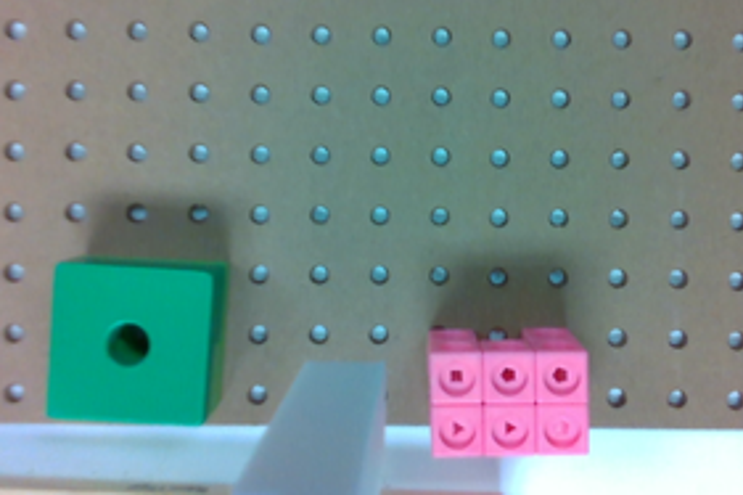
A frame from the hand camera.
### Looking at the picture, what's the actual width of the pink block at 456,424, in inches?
Best guess: 0.7 in.

